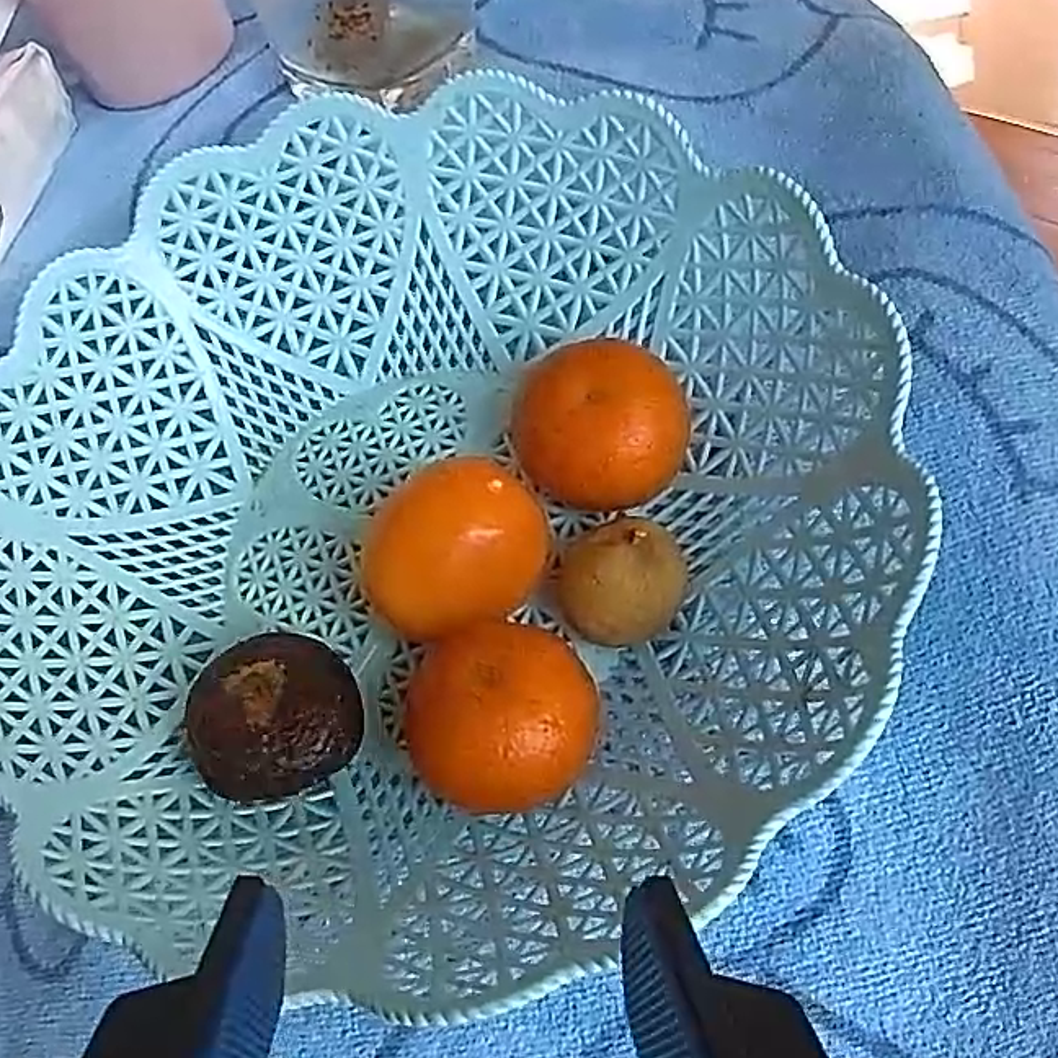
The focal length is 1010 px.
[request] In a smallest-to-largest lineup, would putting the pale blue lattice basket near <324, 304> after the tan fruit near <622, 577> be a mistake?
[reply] no
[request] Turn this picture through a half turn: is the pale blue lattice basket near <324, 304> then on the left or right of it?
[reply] right
